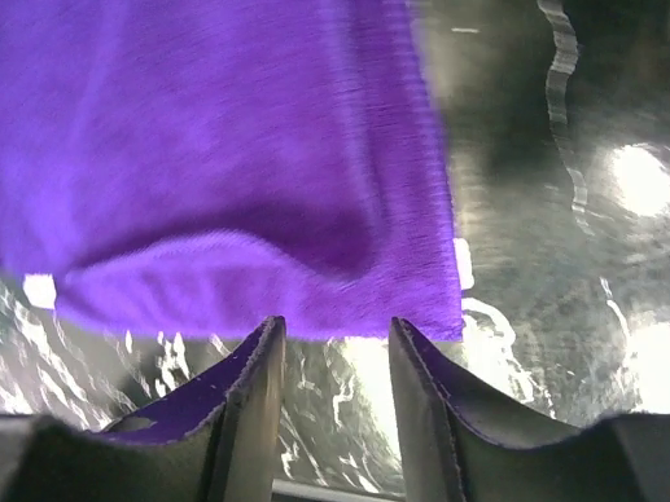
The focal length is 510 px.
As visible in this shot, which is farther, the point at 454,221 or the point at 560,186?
the point at 454,221

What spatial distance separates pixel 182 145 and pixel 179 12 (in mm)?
51

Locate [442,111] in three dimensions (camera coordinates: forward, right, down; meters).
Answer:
(0.162, 0.034, -0.044)

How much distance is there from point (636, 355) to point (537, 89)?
4.12 inches

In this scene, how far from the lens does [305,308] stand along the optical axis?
233 mm

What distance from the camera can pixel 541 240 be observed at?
0.564 feet

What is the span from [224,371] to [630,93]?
0.422 ft

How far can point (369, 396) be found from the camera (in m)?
0.257

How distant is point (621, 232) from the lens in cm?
15.9

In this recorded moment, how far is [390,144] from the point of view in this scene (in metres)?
0.170

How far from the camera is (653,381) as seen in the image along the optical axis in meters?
0.184

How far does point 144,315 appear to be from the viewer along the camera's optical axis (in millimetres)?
294

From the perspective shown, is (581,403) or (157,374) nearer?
(581,403)

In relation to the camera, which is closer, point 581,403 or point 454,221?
point 454,221

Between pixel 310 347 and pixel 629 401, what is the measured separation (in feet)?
0.464

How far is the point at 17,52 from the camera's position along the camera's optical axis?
0.701 ft

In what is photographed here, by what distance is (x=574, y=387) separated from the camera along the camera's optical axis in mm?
200

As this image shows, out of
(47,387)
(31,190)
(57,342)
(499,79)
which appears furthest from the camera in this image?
(47,387)

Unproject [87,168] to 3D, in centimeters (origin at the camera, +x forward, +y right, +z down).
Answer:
(23.6, -11.4, -3.8)

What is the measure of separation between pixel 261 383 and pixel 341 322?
0.128 meters

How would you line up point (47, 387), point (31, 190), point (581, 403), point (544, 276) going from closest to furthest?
point (544, 276), point (581, 403), point (31, 190), point (47, 387)

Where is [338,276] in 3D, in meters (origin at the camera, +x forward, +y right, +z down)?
(0.203, 0.002, 0.010)
